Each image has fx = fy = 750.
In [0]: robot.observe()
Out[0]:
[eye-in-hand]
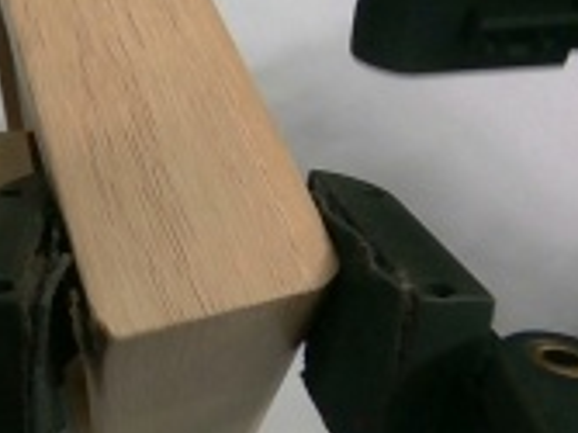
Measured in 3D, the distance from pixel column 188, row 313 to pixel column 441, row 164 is 27.4 cm.
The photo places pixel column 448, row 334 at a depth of 7.0 cm.
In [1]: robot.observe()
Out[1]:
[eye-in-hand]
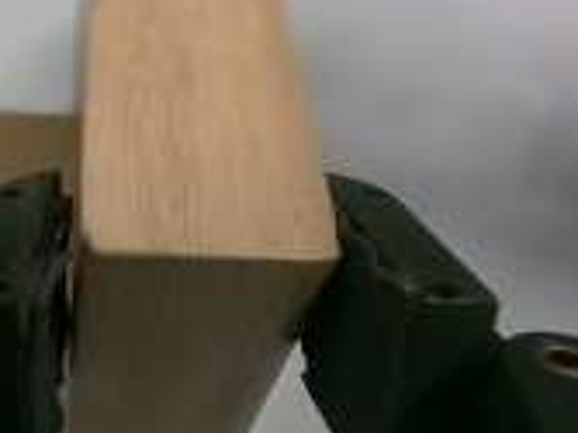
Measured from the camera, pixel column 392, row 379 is 7.1 cm away.
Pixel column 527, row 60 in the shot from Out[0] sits 15.0 cm from the camera.
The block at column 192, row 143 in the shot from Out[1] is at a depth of 7.9 cm.
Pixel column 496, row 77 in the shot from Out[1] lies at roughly 31.1 cm from the camera.
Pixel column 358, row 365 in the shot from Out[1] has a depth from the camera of 7.7 cm.
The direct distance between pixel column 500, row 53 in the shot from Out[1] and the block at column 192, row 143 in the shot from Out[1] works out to 26.5 cm.
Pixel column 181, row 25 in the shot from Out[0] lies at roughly 9.0 cm from the camera.
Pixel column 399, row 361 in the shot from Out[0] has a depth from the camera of 7.1 cm.
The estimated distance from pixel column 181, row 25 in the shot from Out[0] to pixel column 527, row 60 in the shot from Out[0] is 8.2 cm.
